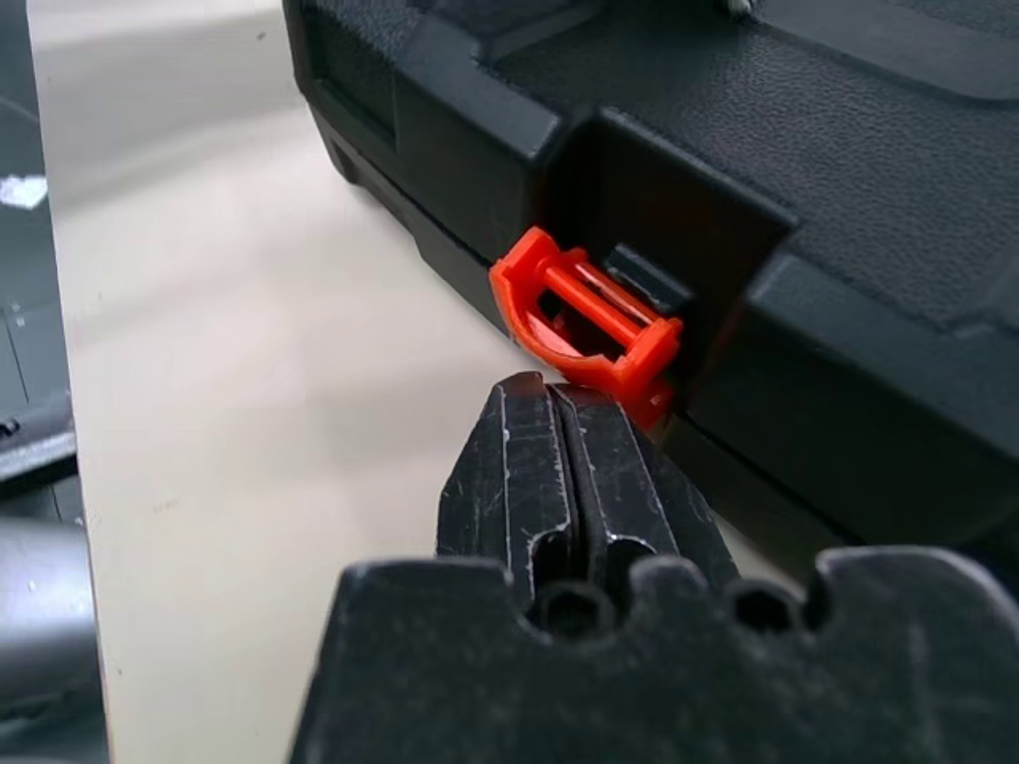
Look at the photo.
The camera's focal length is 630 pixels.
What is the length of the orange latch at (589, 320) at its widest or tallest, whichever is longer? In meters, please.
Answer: 0.035
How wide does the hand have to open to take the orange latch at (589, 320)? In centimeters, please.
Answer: 1.7
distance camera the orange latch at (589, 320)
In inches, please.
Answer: 4.1
